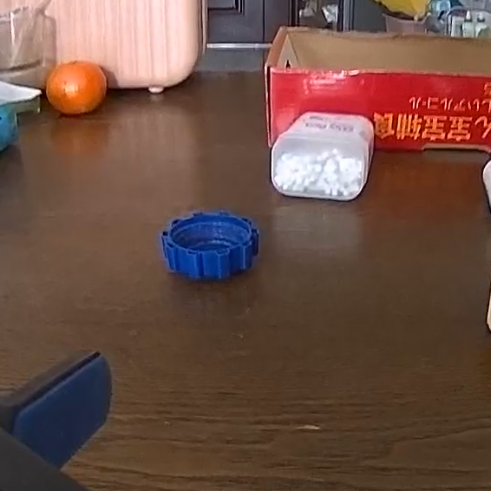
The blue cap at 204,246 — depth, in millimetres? 370
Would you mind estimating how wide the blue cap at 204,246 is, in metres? 0.05
